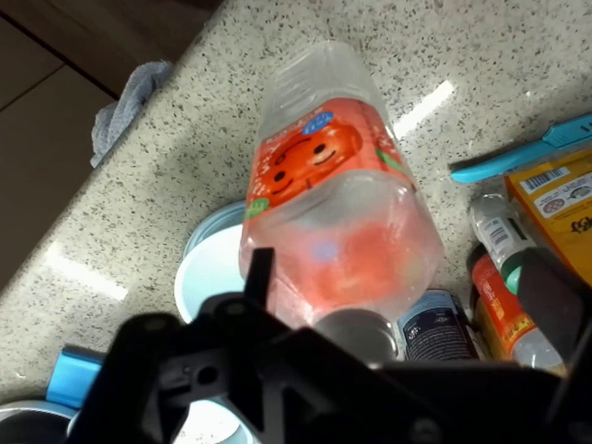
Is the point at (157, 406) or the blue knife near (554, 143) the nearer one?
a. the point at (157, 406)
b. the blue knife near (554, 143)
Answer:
a.
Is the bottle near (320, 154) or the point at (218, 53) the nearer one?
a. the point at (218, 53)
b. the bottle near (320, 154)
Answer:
b.
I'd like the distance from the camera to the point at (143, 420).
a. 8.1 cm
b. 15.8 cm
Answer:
a.
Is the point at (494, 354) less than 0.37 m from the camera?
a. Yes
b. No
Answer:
b.
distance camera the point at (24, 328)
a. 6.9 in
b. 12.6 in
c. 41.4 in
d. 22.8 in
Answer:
d.
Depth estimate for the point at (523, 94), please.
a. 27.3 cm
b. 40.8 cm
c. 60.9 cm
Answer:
b.
